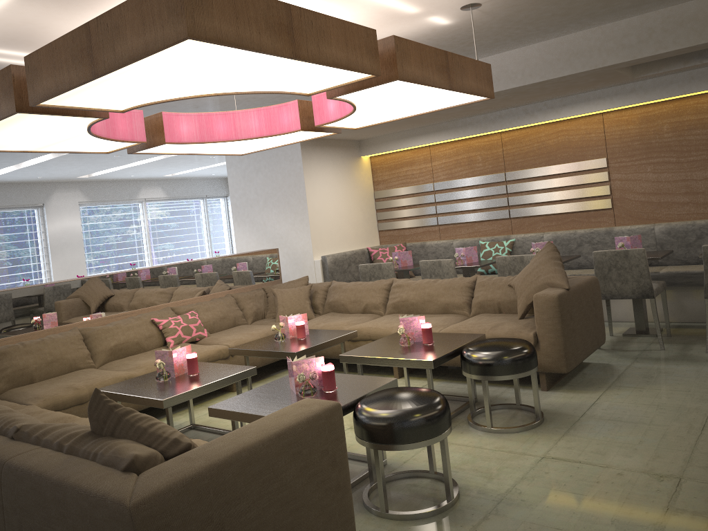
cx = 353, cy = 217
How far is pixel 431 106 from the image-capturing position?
405 centimetres

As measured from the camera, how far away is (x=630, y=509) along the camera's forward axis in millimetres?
2338

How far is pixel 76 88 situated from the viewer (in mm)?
2584

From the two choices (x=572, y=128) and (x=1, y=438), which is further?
(x=572, y=128)

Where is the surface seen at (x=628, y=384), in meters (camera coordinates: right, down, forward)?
(1.71, 1.04, 3.82)

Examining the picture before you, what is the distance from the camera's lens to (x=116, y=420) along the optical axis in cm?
187

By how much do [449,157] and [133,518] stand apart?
6062 millimetres

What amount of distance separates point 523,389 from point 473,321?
0.57 metres

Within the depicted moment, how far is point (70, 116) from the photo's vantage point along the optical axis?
3055 millimetres

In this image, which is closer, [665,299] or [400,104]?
[400,104]

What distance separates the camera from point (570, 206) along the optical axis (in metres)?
6.27

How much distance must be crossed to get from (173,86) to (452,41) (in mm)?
2678

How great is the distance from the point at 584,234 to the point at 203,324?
373cm

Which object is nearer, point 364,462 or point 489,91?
point 364,462

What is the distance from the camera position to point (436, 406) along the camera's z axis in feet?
8.31

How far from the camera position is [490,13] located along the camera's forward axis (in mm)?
4147

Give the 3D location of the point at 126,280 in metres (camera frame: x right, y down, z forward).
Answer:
(-1.84, 0.51, 4.96)

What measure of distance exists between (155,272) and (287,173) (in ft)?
7.20

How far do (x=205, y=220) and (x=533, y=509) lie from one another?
12096mm

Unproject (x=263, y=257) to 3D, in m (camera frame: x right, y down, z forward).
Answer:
(-0.91, 0.41, 6.17)

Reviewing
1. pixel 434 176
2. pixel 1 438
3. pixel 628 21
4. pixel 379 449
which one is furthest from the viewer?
pixel 434 176

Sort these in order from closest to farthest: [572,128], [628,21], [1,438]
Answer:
[1,438]
[628,21]
[572,128]

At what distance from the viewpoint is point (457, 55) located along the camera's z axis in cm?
361
